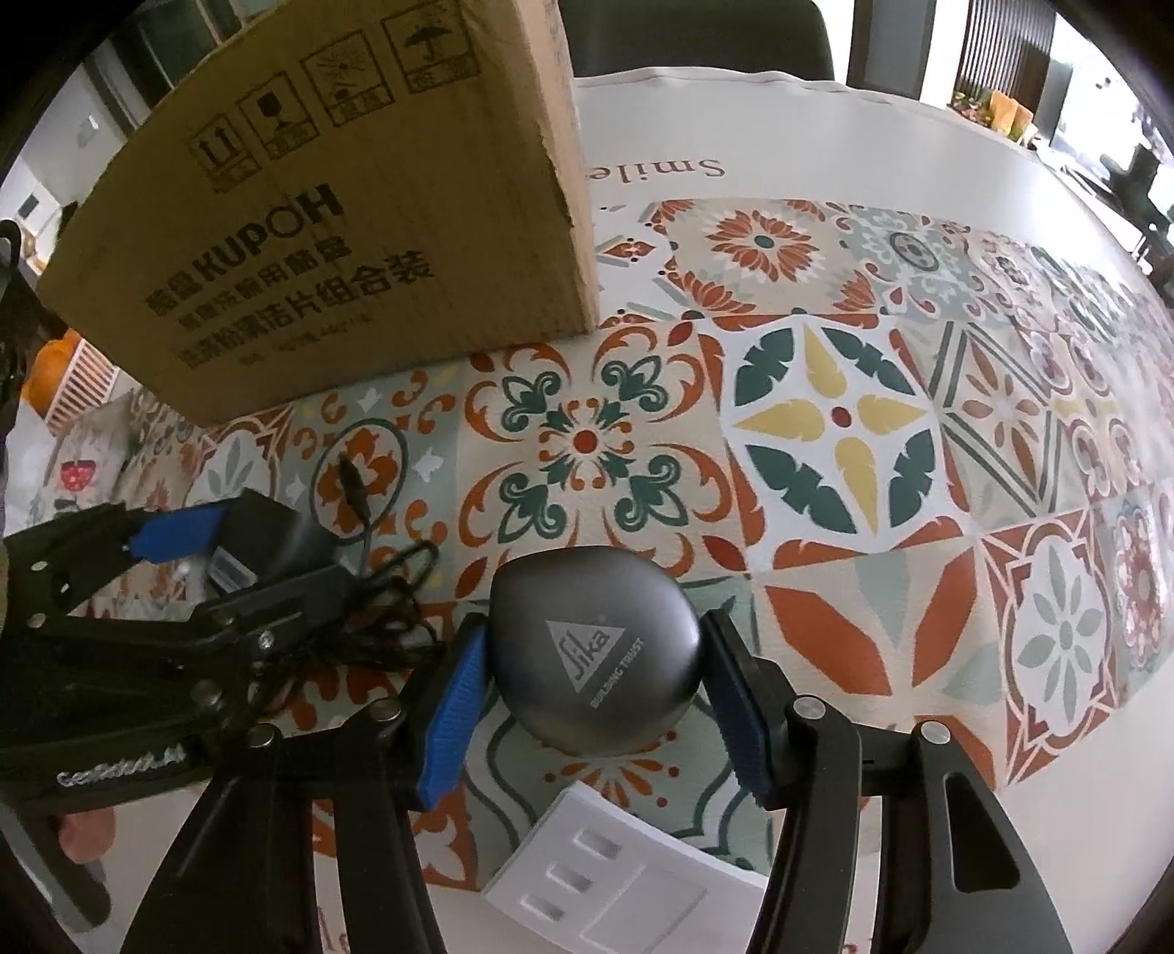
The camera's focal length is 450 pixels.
(1) I'd like to know the width of the rounded grey gadget seen at (593, 634). A rough figure will do.
Solution: 52 millimetres
(2) How far into the scene is the rounded grey gadget seen at (593, 634), counting from the camera? A rough figure will do.
Solution: 102 millimetres
(3) Can you estimate how far the cardboard box seen at (360, 194) is from the rounded grey gadget seen at (593, 634)? A rough figure will do.
Solution: 132 millimetres
(4) What's the range from the camera to the cardboard box? A rough figure will do.
Solution: 90 millimetres
